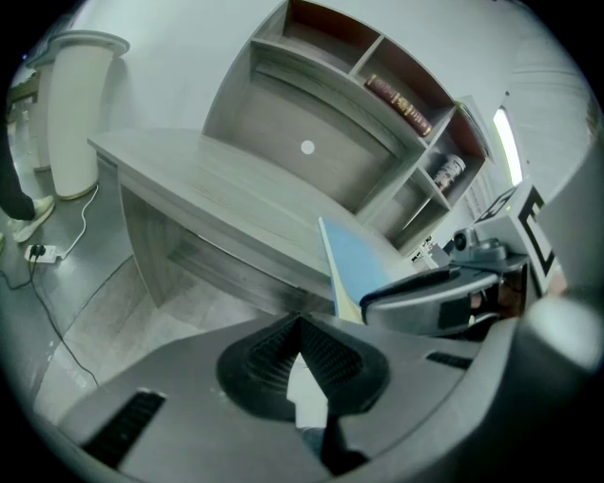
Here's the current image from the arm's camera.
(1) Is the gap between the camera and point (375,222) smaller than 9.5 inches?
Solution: No
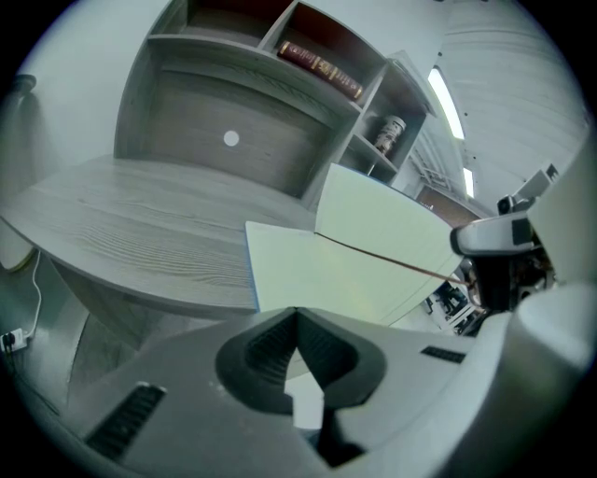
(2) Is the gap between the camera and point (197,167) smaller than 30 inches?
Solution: Yes
